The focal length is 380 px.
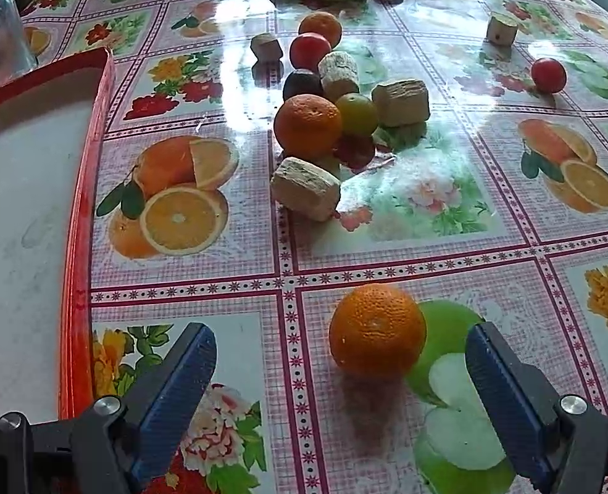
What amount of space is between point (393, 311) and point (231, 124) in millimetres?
164

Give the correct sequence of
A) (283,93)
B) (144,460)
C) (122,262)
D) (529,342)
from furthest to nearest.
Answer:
(283,93)
(122,262)
(529,342)
(144,460)

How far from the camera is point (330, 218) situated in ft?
0.601

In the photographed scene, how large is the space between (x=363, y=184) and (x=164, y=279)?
111mm

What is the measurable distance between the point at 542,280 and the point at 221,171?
0.179 metres

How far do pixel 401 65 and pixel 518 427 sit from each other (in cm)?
27.7

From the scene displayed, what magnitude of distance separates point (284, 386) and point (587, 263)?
0.166 metres

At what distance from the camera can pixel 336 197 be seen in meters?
0.174

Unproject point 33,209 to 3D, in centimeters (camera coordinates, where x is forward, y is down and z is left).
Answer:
(19.3, -2.0, 17.1)

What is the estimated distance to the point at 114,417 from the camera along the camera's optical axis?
0.233 feet

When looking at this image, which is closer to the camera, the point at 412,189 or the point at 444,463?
the point at 444,463

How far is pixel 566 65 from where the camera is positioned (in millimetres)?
282

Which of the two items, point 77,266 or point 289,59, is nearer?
point 77,266

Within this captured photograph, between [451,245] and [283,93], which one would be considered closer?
[451,245]

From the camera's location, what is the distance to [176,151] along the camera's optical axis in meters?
0.217

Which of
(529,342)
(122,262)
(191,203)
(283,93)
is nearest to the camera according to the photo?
(529,342)

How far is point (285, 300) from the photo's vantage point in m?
0.159

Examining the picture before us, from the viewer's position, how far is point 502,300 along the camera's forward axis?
15.4cm

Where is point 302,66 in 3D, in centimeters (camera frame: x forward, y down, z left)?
(25.1, -12.9, 0.3)

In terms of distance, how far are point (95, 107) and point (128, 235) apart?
0.091 m

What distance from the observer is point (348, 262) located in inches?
6.65

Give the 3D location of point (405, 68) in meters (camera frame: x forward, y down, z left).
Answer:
(0.270, -0.141, -0.079)

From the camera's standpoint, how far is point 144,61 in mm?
294
